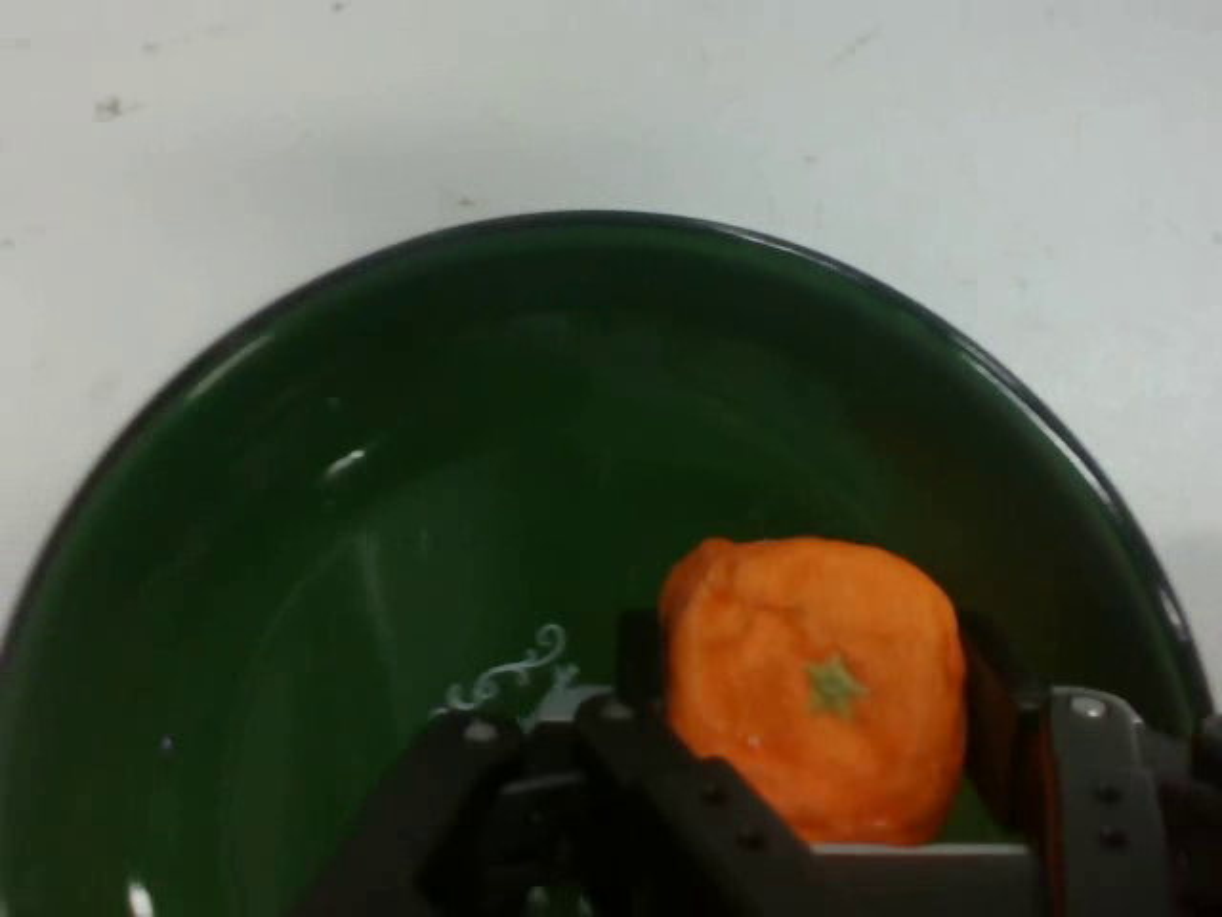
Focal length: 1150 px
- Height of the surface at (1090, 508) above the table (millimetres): 32
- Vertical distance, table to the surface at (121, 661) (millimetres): 20
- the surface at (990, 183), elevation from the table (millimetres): 0
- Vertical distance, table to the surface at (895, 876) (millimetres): 126
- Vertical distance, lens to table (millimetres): 241
